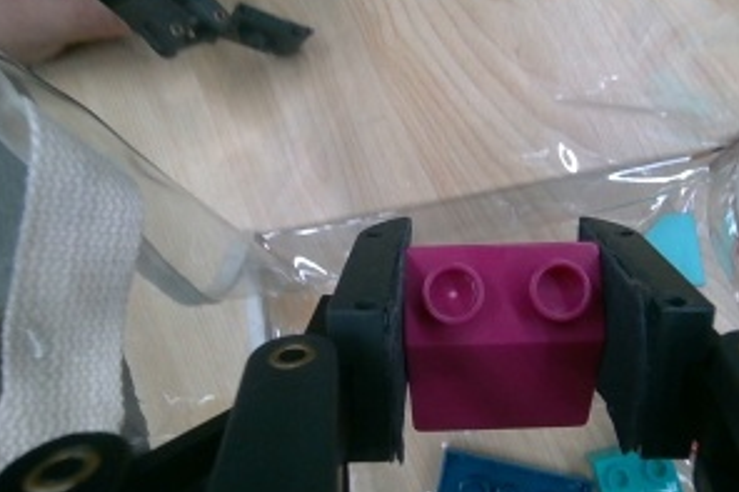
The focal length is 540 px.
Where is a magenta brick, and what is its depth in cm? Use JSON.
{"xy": [503, 340], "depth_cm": 8.7}
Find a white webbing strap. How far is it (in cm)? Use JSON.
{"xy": [56, 298], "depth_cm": 12.7}
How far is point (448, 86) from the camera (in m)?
0.283
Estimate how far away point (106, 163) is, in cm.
13.2
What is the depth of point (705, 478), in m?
0.073
